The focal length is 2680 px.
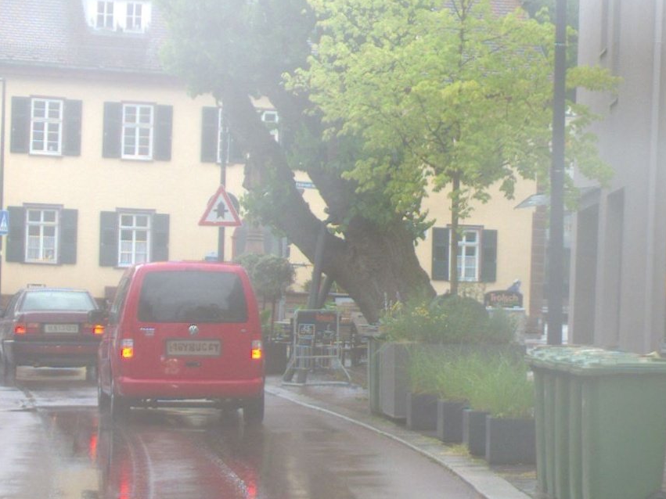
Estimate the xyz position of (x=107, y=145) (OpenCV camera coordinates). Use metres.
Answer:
(-6.40, -2.95, 76.14)

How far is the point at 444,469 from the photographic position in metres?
22.9

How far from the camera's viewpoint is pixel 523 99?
1216 inches

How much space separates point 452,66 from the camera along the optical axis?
30115 mm

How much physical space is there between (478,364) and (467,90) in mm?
4015

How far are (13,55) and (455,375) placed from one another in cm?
4980

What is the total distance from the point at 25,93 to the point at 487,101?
46.4m

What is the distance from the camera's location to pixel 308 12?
124 ft

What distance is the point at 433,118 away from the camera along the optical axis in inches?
1209

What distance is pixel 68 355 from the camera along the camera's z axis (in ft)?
134

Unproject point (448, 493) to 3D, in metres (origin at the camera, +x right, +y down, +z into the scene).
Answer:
(0.87, 1.83, 20.15)

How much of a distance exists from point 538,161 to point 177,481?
533 cm

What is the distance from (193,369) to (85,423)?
11.4 meters

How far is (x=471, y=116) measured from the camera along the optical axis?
29735 millimetres

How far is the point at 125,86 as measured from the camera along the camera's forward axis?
76264mm

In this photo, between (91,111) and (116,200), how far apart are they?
260 centimetres

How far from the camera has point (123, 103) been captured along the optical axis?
76293 millimetres

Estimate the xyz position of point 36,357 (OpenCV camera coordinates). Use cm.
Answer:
(-448, 163, 4049)
